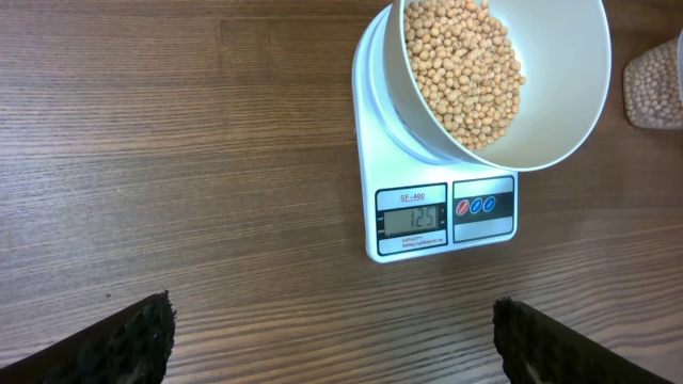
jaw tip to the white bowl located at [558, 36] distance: 28.5 cm.
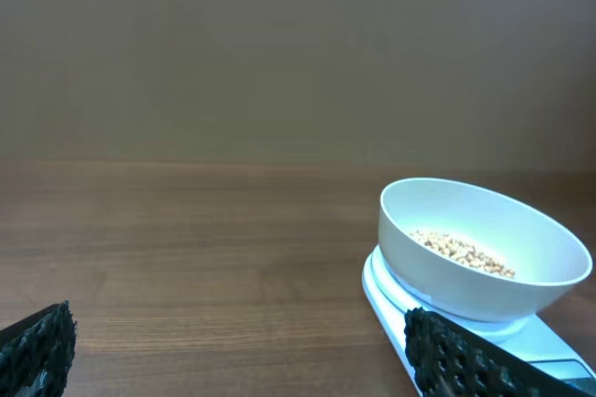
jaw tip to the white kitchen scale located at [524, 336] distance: 33.4 cm.
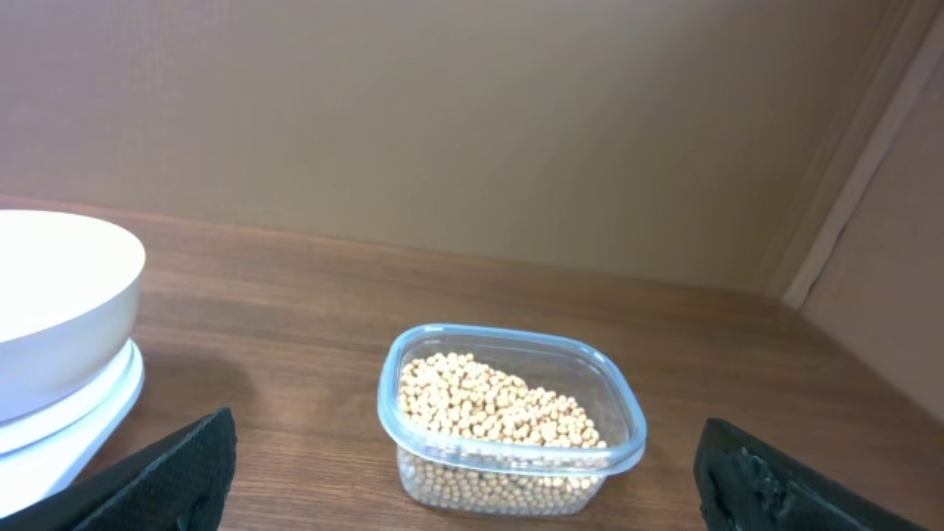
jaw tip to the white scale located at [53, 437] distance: 28.6 cm.
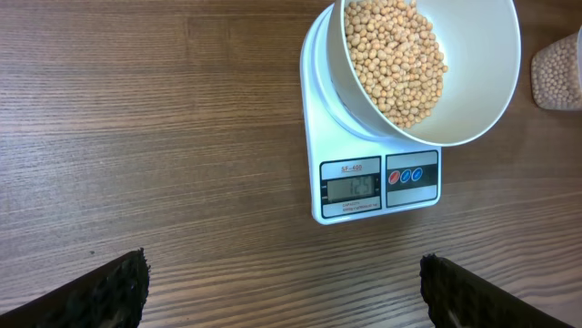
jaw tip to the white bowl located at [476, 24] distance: 28.6 cm.
